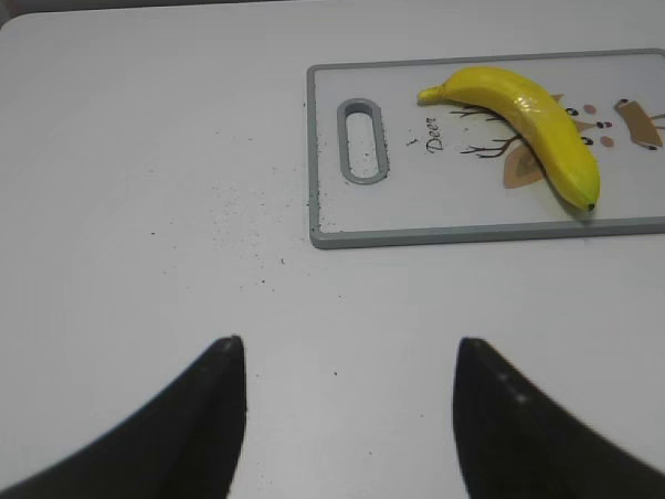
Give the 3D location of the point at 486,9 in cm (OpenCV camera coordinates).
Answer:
(17.1, -26.6, 59.5)

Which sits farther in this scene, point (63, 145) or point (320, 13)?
point (320, 13)

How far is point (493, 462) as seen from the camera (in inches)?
3.75

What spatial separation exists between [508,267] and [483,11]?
34.8 centimetres

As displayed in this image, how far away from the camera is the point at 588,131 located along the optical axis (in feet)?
1.500

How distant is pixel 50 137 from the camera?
1.653 feet

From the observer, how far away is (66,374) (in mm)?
352

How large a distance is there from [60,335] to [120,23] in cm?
41.2

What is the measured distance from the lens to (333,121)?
48.9 cm

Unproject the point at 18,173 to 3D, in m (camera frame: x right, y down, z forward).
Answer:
(-0.271, -0.066, 0.475)

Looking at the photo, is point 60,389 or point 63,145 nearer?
point 60,389

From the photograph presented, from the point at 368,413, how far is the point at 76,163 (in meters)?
0.337

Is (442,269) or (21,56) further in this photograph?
(21,56)

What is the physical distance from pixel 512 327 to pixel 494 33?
353 millimetres

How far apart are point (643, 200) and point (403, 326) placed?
21.3 cm

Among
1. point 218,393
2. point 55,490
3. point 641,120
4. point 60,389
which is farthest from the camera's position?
point 641,120

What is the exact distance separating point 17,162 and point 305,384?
1.114 feet

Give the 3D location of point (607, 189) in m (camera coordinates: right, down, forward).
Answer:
(0.212, -0.047, 0.417)

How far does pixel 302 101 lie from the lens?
51.5 centimetres

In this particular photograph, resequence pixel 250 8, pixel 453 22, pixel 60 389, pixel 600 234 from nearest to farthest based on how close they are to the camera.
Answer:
1. pixel 60 389
2. pixel 600 234
3. pixel 453 22
4. pixel 250 8

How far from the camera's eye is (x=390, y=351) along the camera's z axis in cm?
34.8

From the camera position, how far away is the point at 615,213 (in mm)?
402

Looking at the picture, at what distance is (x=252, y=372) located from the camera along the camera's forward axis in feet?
1.131
